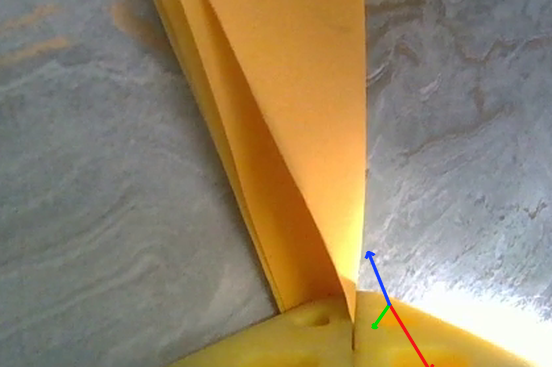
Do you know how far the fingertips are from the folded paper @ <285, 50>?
5.1 centimeters.
